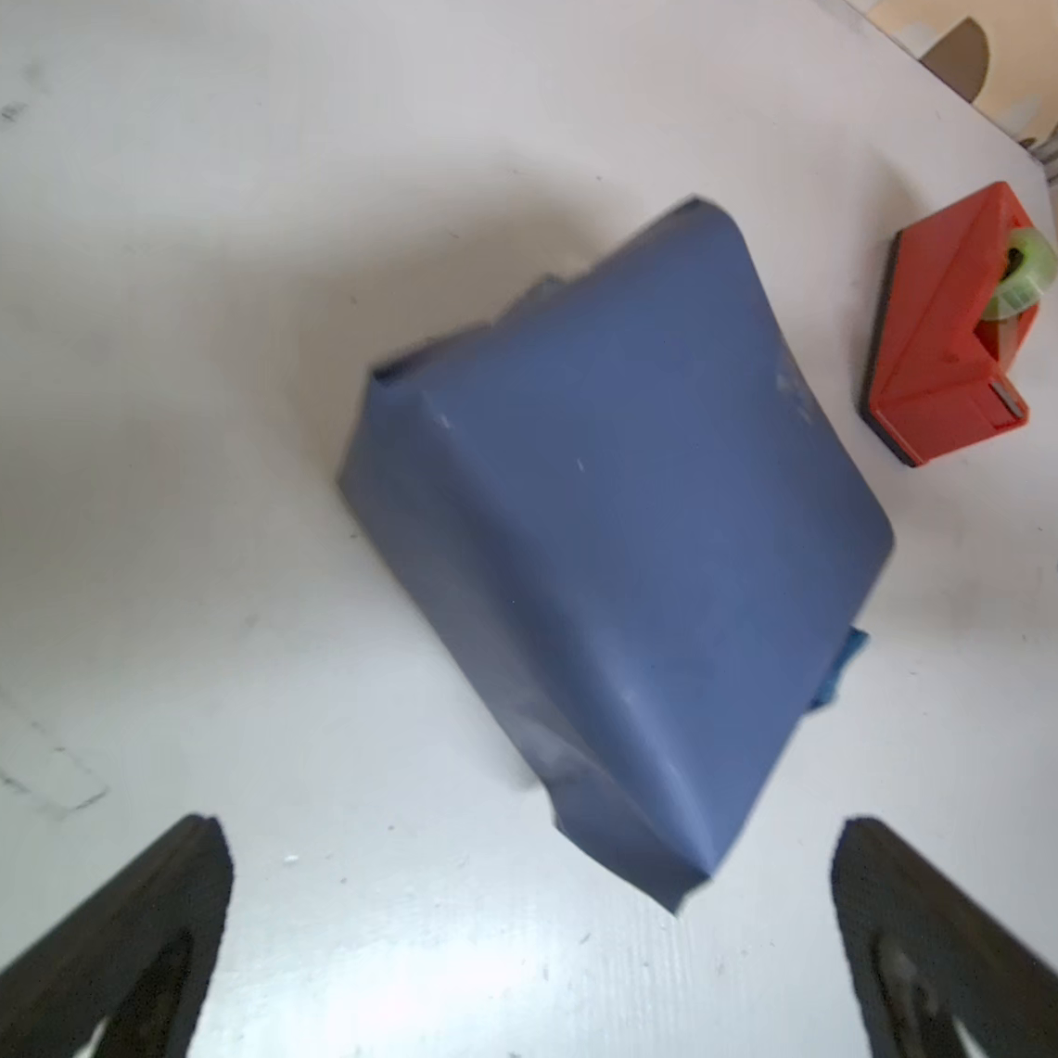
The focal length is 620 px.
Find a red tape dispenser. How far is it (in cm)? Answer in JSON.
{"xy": [947, 331], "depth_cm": 35.2}
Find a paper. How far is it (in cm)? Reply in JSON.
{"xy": [618, 523], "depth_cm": 16.0}
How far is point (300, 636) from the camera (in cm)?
18.9
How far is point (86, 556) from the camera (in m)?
0.164
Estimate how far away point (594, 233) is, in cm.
28.3
